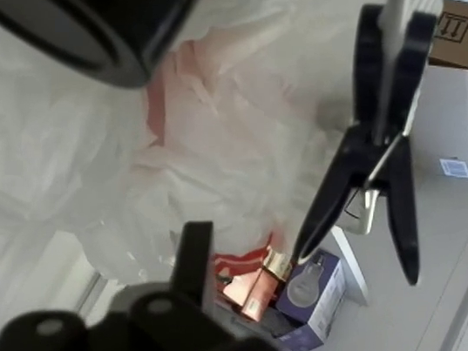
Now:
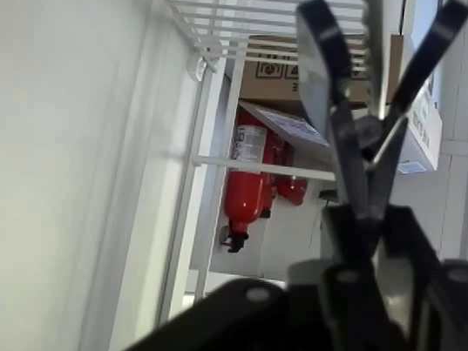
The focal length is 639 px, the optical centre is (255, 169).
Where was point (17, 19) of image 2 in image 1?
out of view
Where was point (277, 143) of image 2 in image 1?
hidden
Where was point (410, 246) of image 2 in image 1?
on the gripper
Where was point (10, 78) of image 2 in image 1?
out of view
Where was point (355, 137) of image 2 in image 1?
moved
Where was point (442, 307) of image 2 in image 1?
on the gripper
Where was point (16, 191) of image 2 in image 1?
out of view
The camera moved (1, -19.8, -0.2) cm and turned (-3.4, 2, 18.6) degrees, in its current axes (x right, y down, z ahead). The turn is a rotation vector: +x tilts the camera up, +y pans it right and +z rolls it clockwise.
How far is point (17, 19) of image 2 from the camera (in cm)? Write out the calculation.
Match in image 1: out of view, so can't triangulate
Depth by eye ≈ 22.7 cm
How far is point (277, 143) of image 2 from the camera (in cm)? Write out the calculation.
Match in image 1: hidden, so can't triangulate
Depth by eye ≈ 142.2 cm
